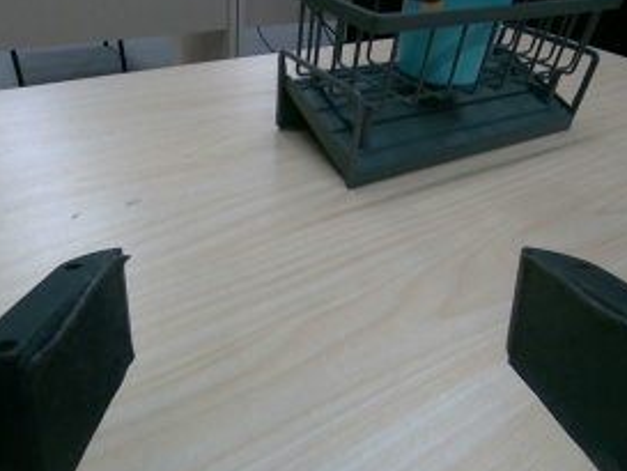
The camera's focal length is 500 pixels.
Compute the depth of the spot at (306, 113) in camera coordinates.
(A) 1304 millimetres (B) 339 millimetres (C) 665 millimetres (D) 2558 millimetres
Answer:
B
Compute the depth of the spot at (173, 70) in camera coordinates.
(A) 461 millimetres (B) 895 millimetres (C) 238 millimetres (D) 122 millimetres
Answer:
A
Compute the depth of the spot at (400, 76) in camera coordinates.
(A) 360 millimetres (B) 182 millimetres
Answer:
A
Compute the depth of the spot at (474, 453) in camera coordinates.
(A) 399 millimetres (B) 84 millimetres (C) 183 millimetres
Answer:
C
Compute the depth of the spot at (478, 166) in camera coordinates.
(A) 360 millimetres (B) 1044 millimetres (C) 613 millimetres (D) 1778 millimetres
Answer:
A
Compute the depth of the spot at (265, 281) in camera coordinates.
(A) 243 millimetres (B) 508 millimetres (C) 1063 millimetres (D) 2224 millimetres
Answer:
A
